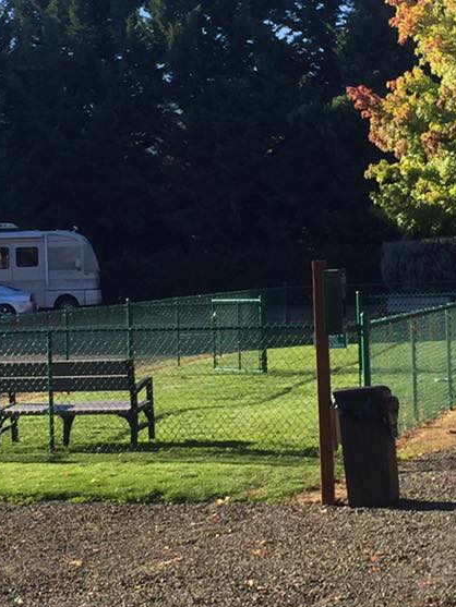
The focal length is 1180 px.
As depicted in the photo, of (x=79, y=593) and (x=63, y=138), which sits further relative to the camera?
(x=63, y=138)

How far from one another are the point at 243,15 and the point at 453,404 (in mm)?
34605

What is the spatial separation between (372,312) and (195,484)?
66.0ft

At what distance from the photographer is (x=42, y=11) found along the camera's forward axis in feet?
166

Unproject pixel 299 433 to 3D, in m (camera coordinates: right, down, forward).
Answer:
(0.74, 1.33, 12.27)

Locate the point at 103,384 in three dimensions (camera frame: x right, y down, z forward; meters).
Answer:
(-1.32, 0.85, 12.60)

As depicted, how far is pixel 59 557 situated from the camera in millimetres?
7667

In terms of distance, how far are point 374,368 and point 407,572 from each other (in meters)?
4.98

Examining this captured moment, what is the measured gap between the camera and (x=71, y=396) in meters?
16.4

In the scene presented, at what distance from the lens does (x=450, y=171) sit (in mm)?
30979

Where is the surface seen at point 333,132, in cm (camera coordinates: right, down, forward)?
(383, -622, 4263)

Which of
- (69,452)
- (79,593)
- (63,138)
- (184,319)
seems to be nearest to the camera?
(79,593)

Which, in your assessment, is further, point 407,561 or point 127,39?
point 127,39

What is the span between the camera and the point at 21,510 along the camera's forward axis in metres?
9.18

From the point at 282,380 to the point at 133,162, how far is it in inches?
1251

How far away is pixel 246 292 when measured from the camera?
25.3m

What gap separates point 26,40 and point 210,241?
11716mm

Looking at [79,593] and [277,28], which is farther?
[277,28]

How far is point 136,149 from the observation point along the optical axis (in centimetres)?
4877

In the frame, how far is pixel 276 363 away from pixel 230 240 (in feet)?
85.4

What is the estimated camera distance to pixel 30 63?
158 ft

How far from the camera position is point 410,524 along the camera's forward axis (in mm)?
8034

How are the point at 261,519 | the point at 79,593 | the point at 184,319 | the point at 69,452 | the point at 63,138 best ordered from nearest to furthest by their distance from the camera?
the point at 79,593 < the point at 261,519 < the point at 69,452 < the point at 184,319 < the point at 63,138
